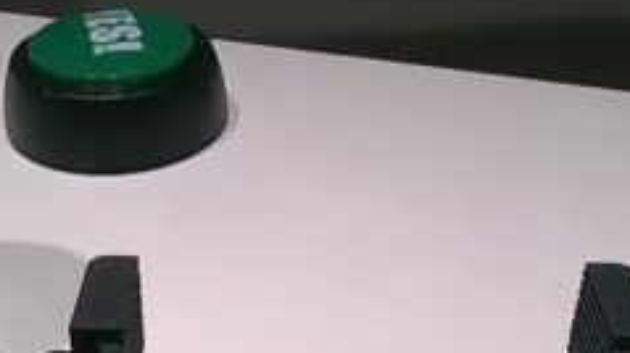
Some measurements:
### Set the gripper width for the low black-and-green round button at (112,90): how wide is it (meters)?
About 0.081 meters across.

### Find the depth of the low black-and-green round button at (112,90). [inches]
Estimated at 14.6 inches.

